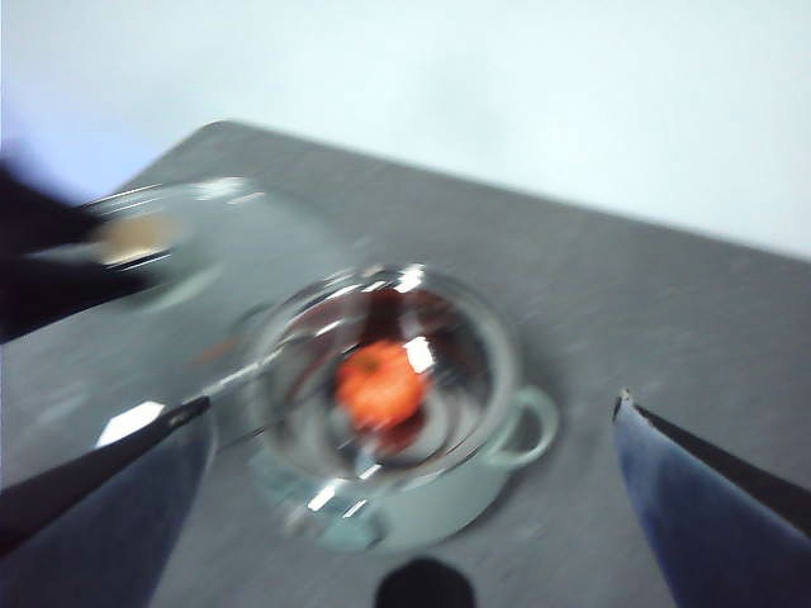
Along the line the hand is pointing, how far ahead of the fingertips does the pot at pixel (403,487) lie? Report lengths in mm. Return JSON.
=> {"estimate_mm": 217}
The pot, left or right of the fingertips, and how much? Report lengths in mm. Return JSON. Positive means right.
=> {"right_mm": -8}
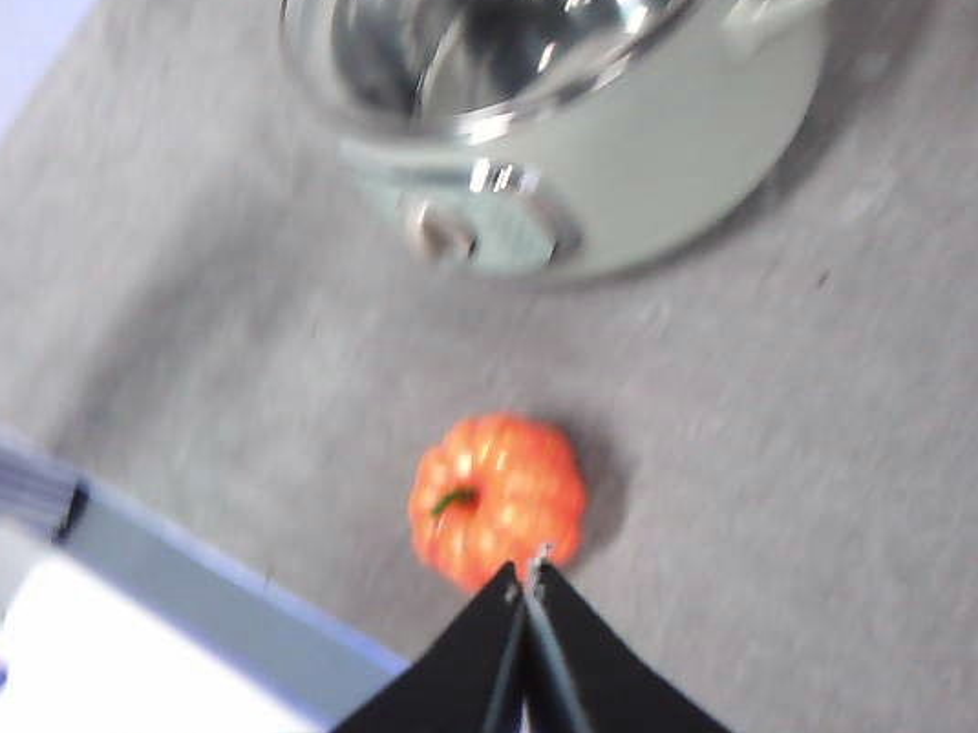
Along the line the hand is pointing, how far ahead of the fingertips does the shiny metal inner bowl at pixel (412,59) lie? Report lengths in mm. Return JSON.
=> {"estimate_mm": 400}
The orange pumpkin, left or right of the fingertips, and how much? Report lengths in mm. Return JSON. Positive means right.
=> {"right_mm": -12}
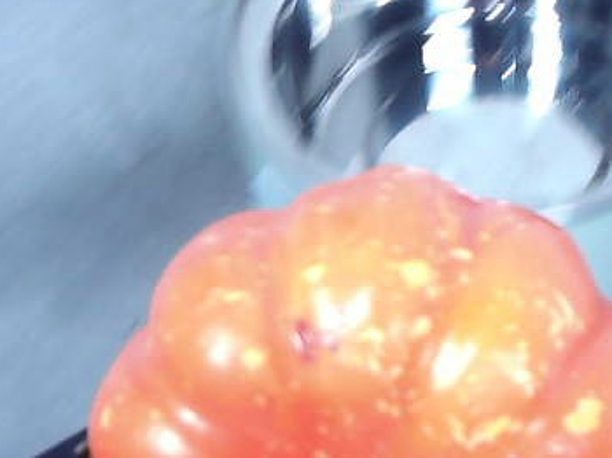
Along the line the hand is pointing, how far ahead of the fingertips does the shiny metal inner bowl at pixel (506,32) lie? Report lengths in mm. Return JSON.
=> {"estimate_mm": 369}
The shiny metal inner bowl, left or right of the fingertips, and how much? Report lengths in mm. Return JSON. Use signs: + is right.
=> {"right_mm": 80}
